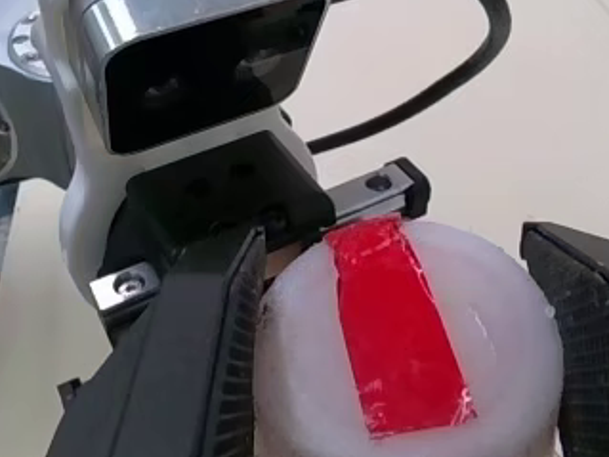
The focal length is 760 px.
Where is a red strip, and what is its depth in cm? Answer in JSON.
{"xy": [405, 381], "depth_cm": 8.2}
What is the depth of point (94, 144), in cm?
15.6
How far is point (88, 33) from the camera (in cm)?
11.6
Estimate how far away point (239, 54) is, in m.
0.132
